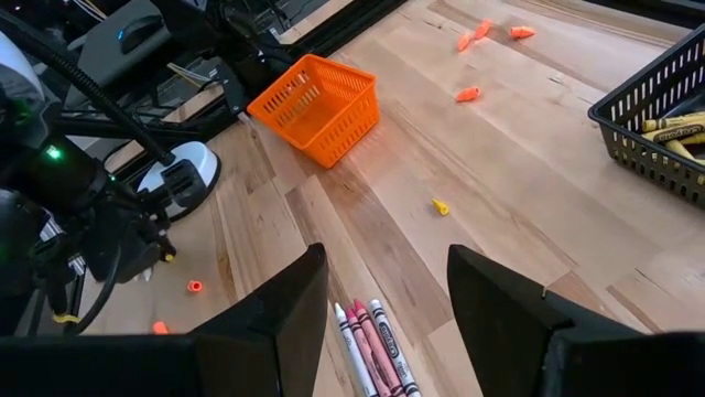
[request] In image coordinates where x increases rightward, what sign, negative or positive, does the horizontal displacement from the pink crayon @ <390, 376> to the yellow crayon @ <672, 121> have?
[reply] positive
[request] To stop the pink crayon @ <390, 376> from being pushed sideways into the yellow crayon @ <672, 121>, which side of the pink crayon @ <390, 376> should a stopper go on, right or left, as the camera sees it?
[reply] right
